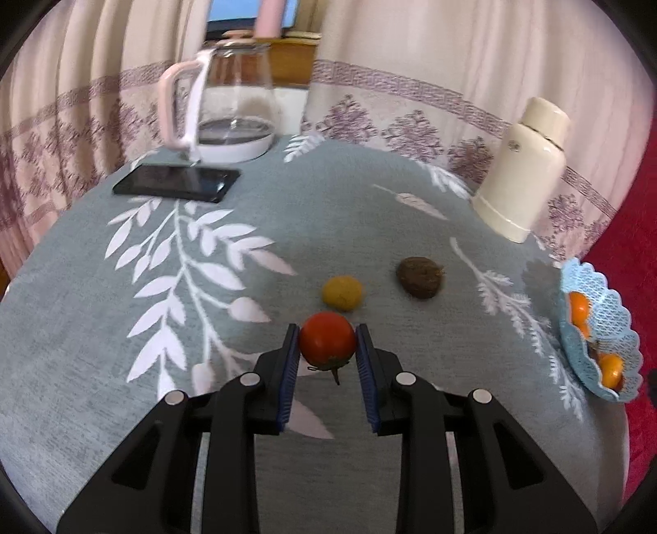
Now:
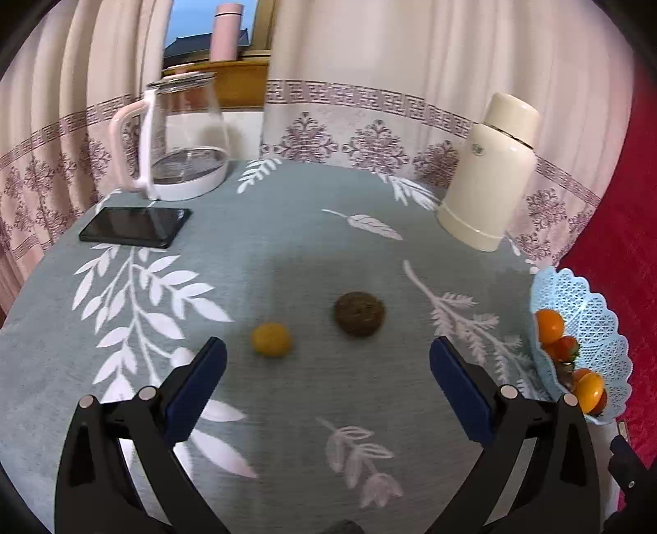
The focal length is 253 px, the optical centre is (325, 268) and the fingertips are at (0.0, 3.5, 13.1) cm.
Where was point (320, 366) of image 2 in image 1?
[388, 322]
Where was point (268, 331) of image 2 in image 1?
[342, 283]
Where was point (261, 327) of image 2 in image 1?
[332, 279]
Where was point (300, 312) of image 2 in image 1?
[365, 272]
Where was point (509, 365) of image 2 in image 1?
[542, 341]
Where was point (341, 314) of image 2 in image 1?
[405, 275]
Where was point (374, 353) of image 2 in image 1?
[435, 314]
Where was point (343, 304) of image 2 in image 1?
[410, 265]
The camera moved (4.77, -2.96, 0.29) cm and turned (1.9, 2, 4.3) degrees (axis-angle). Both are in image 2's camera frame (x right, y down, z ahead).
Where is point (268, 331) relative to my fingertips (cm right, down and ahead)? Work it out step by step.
In image 1: (342, 283)
Lens distortion: small
Without the rotation = (342, 283) rotated by (-1.9, -2, -4.3) degrees = (335, 290)
Disparity in x = 335 − 268 = 67 px
Pixels from centre = 335 − 325 = 10 px
Depth = (focal length × move right − pixels from centre × move ahead) / disparity = (253 × 4.77 − 10 × 0.29) / 67 = (1206.81 − 2.9) / 67 = 1203.91 / 67 = 18.0 cm
Right of the camera ≈ -4.3 cm
Down from the camera ≈ 4.7 cm
From the fingertips = (right, down, depth) − fingertips = (-4.3, 4.7, 18.0) − (0.0, 3.5, 13.1) = (-4.3, 1.2, 4.9) cm
Between the fingers? no
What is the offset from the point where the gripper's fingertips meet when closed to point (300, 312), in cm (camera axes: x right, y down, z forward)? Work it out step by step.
In image 1: (365, 272)
Lens distortion: small
Without the rotation = (365, 272) rotated by (-1.9, -2, -4.3) degrees = (357, 278)
Disparity in x = 357 − 300 = 57 px
Pixels from centre = 357 − 325 = 32 px
Depth = (focal length × move right − pixels from centre × move ahead) / disparity = (253 × 4.77 − 32 × 0.29) / 57 = (1206.81 − 9.28) / 57 = 1197.53 / 57 = 21.0 cm
Right of the camera = (x − centre x) × depth / focal length = (300 − 325) × 21.0 / 253 = -2.1 cm
Down from the camera = (y − centre y) × depth / focal length = (312 − 268) × 21.0 / 253 = 3.7 cm
From the fingertips = (right, down, depth) − fingertips = (-2.1, 3.7, 21.0) − (0.0, 3.5, 13.1) = (-2.1, 0.2, 7.9) cm
Between the fingers? no
